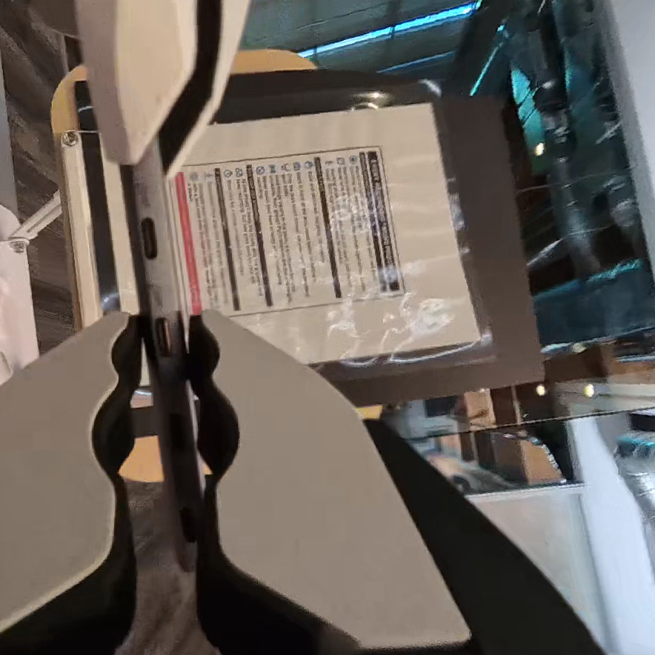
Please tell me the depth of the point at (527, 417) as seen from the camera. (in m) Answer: 4.269 m
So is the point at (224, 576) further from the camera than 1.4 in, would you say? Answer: yep
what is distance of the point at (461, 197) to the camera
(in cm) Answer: 61.6 cm
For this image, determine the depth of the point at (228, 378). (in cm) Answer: 10.3 cm
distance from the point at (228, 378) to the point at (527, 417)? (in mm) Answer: 4362 mm
